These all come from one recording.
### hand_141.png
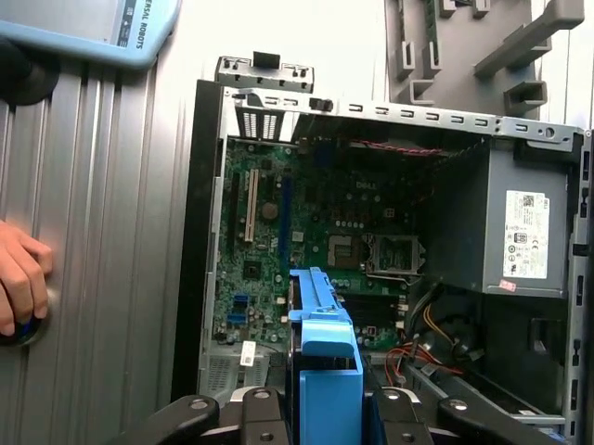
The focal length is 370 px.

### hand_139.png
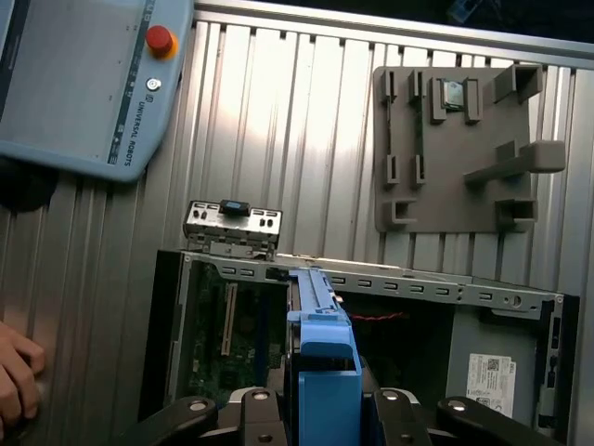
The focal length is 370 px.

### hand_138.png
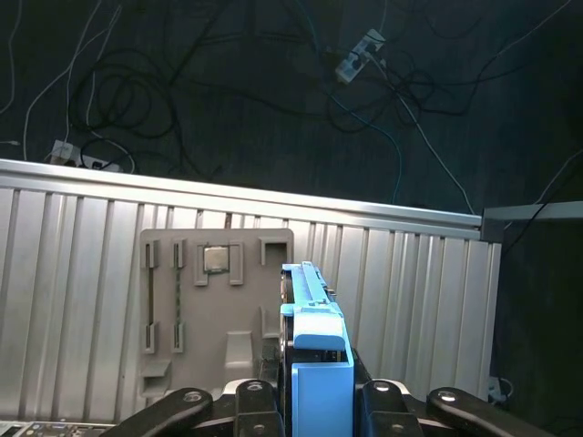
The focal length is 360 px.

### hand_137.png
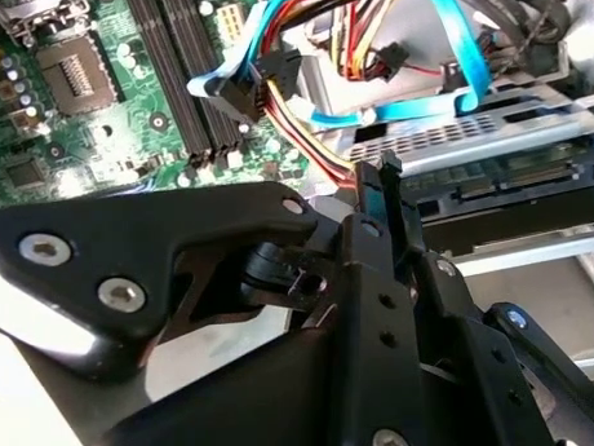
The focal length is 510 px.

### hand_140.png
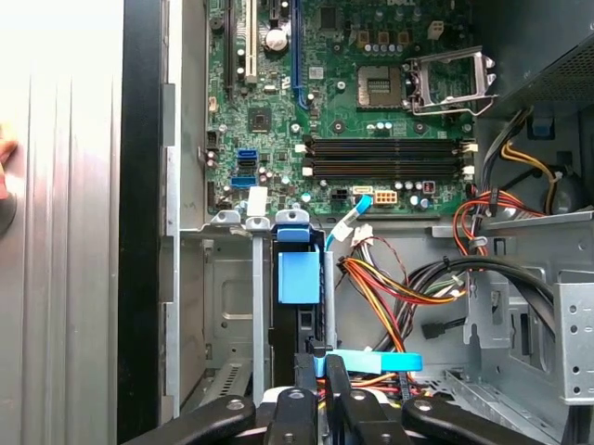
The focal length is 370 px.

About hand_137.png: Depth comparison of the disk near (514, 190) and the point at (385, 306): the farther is the disk near (514, 190).
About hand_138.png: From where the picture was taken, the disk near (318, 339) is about 115 millimetres away.
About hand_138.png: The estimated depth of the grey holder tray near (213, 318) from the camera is 489 millimetres.
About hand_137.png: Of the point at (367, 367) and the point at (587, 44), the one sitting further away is the point at (587, 44).
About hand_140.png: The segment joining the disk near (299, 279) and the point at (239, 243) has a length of 162 millimetres.
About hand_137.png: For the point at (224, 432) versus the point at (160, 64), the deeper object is the point at (160, 64).
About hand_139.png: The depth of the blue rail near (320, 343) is 118 millimetres.
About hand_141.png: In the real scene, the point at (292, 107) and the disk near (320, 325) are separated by 209 millimetres, point to point.
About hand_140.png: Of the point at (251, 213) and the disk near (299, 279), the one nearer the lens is the disk near (299, 279).
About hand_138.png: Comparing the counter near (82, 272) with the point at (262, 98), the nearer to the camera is the counter near (82, 272).
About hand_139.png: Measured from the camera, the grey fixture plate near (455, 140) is 479 millimetres away.
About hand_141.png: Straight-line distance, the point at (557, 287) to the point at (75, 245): 516 millimetres.
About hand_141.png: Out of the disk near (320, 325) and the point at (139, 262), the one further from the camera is the point at (139, 262).
